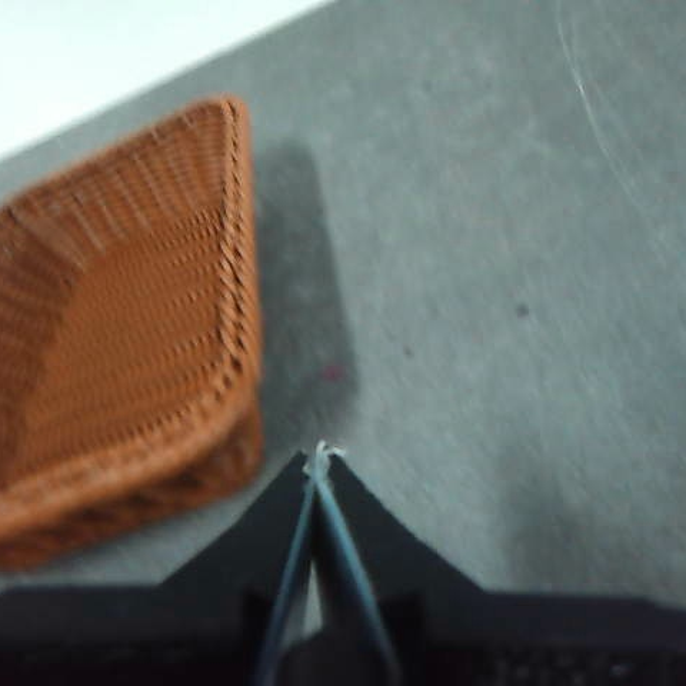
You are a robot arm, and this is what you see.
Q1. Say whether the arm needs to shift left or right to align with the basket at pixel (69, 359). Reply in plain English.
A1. Measured against the claw, the basket at pixel (69, 359) lies left.

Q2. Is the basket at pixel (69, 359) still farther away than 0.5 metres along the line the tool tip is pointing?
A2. No.

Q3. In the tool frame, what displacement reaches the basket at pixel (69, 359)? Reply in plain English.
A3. Using the gripper's own axes, the move from the fingertips to the basket at pixel (69, 359) is 0.150 metres to the left, 0.076 metres down and 0.238 metres forward.

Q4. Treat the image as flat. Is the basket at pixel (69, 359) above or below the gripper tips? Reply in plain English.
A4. In the image, the basket at pixel (69, 359) is above the gripper tips.

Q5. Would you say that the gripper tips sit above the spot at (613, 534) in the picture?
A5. Yes.

